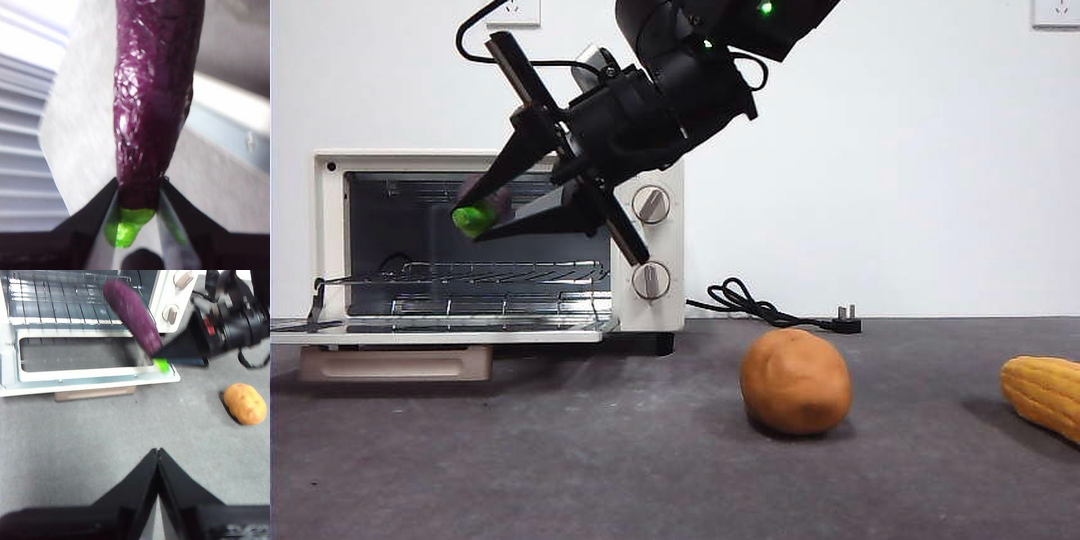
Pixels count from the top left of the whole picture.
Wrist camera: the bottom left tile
For a straight-on approach to the eggplant at column 133, row 315, what lateral and vertical repositioning does the gripper need first? I need it in cm. Number only. Positive means left and down. 3, -6
What's the approach distance from the fingertips to the eggplant at column 133, row 315? I need it in cm. Number only. 28
